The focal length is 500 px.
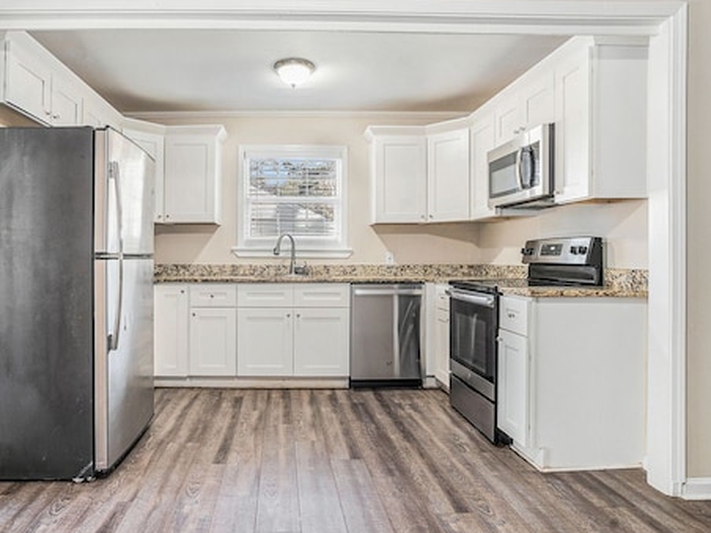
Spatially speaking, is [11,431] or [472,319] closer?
[11,431]

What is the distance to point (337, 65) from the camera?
3626mm

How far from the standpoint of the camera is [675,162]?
8.22 feet

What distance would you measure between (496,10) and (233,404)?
10.0ft

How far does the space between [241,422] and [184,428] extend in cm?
38

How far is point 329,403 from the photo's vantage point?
3884 mm

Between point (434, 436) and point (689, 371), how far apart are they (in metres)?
1.38

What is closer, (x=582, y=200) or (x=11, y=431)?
(x=11, y=431)

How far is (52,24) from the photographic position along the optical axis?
7.07 feet

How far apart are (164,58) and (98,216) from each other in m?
1.57

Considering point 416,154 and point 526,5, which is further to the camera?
point 416,154

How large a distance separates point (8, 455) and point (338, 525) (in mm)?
1636

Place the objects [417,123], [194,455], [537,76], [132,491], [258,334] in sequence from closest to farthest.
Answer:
[132,491]
[194,455]
[537,76]
[258,334]
[417,123]

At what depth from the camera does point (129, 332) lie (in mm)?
2650

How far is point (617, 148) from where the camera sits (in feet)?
9.14

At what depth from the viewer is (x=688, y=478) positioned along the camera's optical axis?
254cm

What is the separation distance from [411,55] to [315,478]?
277 centimetres

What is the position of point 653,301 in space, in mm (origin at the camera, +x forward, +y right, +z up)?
(2626, 1439, -167)

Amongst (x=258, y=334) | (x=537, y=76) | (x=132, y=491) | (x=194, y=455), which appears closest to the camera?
(x=132, y=491)

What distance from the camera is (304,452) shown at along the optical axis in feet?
9.38

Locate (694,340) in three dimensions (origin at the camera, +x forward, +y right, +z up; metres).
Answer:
(2.55, 1.57, -0.35)

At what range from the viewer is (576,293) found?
9.11 ft

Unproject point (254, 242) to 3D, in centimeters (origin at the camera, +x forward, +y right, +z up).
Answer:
(478, -100, 23)
